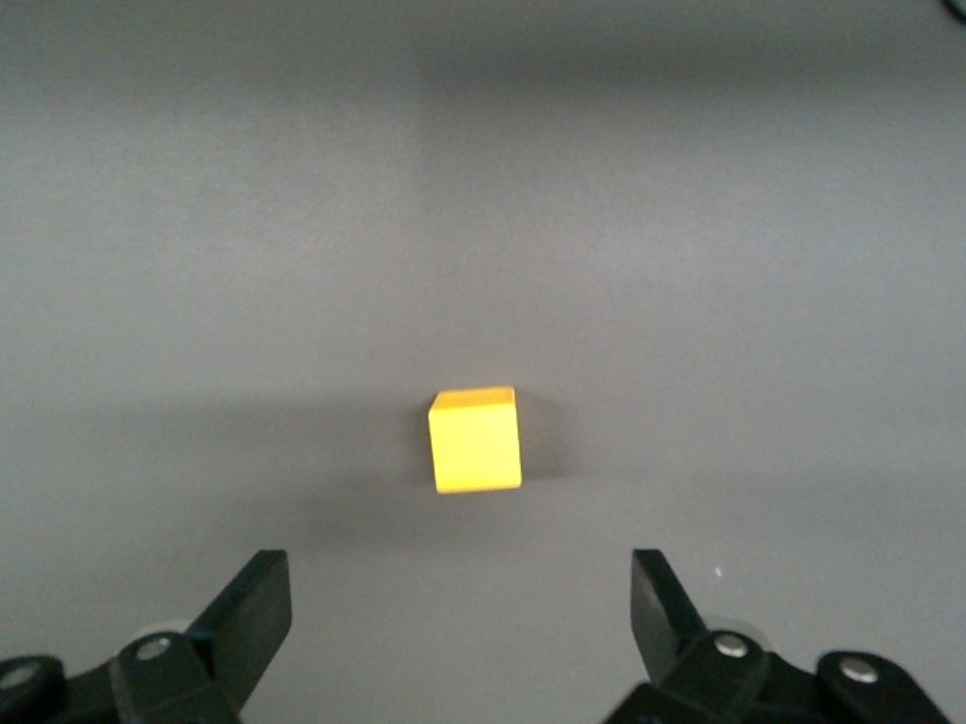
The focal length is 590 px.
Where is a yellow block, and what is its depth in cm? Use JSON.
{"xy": [474, 433], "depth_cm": 32.9}
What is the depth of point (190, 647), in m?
0.11
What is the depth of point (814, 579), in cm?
39.9
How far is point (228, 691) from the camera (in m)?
0.12
